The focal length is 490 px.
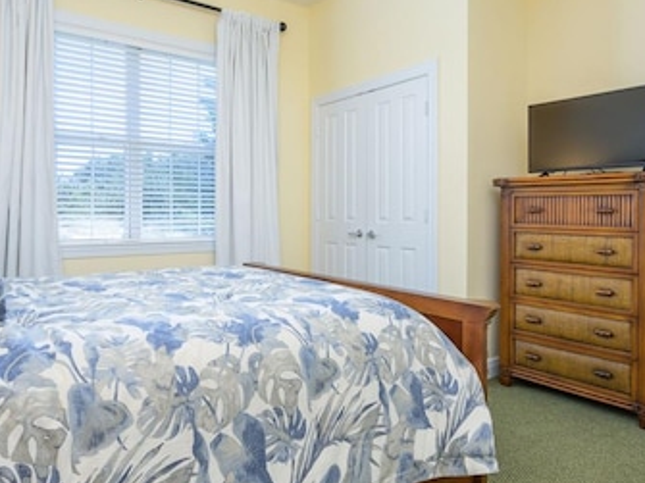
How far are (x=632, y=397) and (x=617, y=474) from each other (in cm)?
64

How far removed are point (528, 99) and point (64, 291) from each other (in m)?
3.14

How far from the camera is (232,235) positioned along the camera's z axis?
3736 mm

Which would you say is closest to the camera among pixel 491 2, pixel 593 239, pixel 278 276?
pixel 278 276

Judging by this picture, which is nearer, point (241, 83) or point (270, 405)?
point (270, 405)

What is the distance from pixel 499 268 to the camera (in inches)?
128

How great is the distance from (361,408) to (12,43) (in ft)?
9.45

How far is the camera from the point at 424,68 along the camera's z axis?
3270mm

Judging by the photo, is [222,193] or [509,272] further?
[222,193]

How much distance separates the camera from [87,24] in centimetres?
308

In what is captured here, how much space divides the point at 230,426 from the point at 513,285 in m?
2.37

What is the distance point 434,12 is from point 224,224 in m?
2.09

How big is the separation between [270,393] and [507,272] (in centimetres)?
226

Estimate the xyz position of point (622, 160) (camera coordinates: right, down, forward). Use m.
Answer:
(1.62, -0.45, 2.73)

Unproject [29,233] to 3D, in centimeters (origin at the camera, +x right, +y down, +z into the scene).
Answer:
(-174, -5, 282)

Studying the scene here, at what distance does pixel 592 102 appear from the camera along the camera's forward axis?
2841 millimetres

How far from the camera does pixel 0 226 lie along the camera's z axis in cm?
274

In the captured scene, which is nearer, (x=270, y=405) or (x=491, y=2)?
(x=270, y=405)

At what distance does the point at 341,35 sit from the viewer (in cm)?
391

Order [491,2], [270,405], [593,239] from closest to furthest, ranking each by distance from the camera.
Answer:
[270,405]
[593,239]
[491,2]

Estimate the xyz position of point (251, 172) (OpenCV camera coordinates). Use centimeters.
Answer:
(-57, -55, 378)

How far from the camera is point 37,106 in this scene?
9.32 ft

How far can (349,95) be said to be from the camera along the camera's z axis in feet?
12.6
